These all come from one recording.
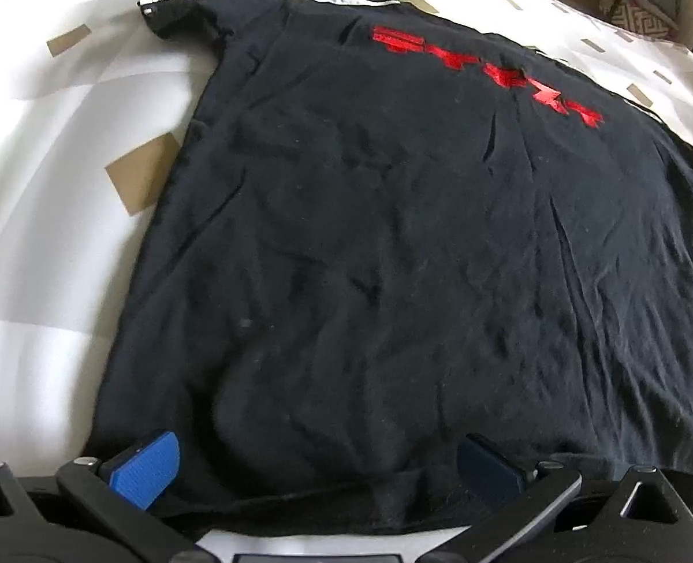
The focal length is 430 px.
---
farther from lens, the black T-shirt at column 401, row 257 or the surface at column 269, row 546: the black T-shirt at column 401, row 257
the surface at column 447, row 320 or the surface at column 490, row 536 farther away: the surface at column 447, row 320
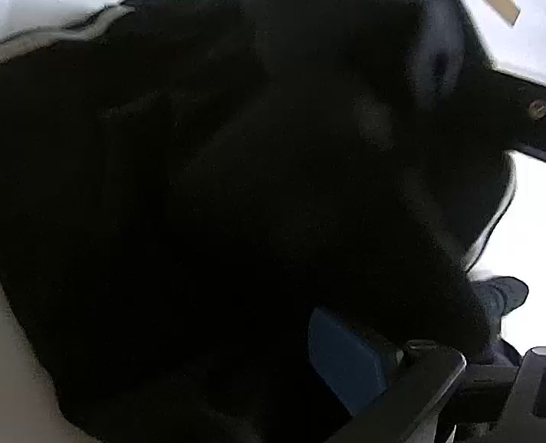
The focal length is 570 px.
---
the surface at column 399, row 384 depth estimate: 91 millimeters
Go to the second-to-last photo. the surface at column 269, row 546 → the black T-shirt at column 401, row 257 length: 141 millimeters
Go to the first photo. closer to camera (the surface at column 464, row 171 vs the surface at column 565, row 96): the surface at column 464, row 171
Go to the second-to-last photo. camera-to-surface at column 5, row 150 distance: 224 millimeters
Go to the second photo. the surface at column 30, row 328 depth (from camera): 202 millimeters
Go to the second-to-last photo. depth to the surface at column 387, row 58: 291 millimeters
